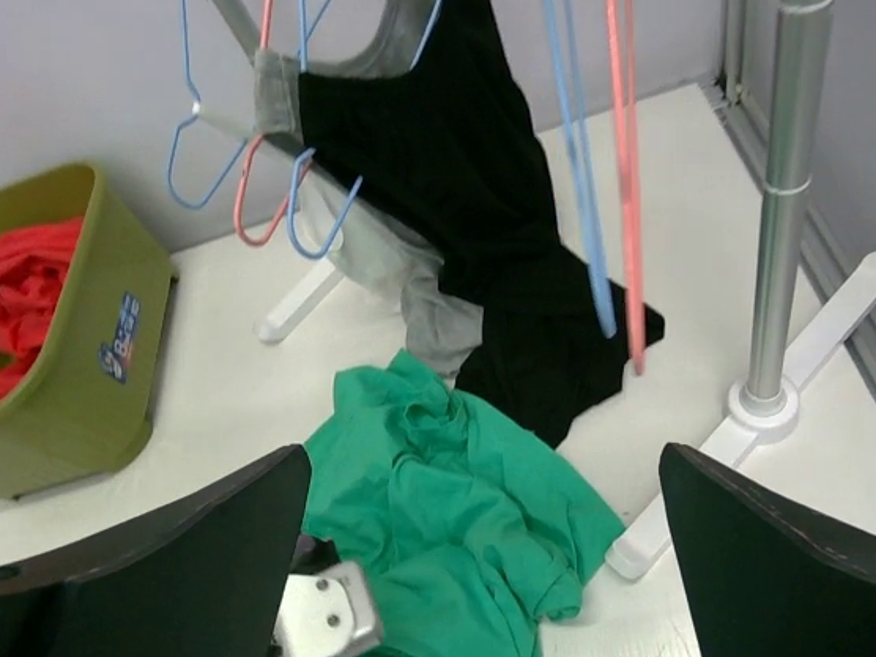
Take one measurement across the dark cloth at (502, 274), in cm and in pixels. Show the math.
Actual size ≈ 31.7 cm
Edges: (399, 76), (576, 415)
Apparent size = √((576 − 399)² + (415 − 76)²) = 382 px
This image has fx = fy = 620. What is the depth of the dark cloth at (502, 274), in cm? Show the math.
Distance from the camera = focal length × actual size / apparent size = 620 × 31.7 / 382 = 51.5 cm
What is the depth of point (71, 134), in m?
0.755
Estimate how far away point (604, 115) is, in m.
0.789
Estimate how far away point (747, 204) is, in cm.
65.0
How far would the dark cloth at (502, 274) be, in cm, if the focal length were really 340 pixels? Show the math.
Distance from the camera = focal length × actual size / apparent size = 340 × 31.7 / 382 = 28.2 cm
